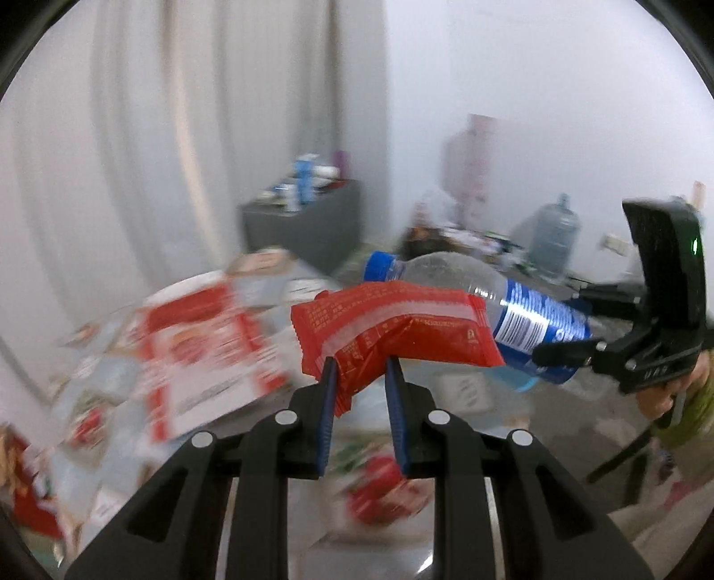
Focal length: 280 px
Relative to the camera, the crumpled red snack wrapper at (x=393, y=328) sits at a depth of 5 inches.
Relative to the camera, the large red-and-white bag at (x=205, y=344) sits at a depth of 12 inches.
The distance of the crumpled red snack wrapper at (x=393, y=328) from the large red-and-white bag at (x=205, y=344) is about 12 inches.
